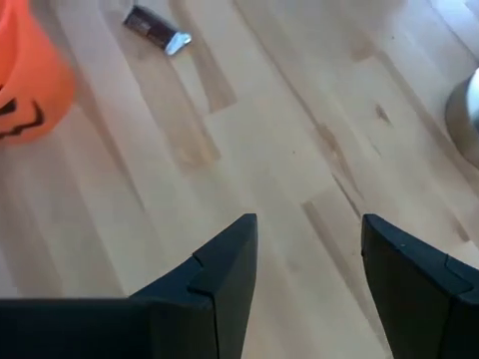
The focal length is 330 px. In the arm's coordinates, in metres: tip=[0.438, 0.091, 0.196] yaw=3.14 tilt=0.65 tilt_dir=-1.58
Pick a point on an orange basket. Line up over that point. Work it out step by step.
Orange basket: pixel (21, 75)
Spot straight below the gripper: (297, 260)
Error right in the picture ≈ -0.215 m
Error up in the picture ≈ 0.134 m
Picture right, in the arm's axes = (cos(yaw), sin(yaw)) = (cos(3.14), sin(3.14)) = (-1.000, 0.002)
Picture up, in the arm's axes = (-sin(yaw), cos(yaw)) = (-0.002, -1.000)
Move = error right × picture right + error up × picture up = -0.215 × (-1.000, 0.002) + 0.134 × (-0.002, -1.000) = (0.215, -0.134) m
New position = tip + move = (0.438, 0.091) + (0.215, -0.134) = (0.653, -0.043) m
Distance to move = √(0.215² + (-0.134)²) = 0.253 m
Lined up to begin with (within 0.02 m)? 0.253 ≥ 0.02, so no
